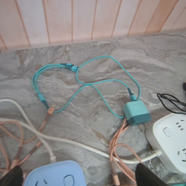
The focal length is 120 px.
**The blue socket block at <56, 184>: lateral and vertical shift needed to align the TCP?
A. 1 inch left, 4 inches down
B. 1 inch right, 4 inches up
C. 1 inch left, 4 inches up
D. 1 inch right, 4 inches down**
A

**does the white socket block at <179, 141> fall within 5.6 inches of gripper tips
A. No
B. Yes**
A

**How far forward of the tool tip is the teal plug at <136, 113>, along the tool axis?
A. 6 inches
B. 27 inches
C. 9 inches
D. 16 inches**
A

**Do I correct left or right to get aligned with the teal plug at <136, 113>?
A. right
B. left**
A

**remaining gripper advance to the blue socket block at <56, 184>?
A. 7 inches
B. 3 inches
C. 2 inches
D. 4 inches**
C

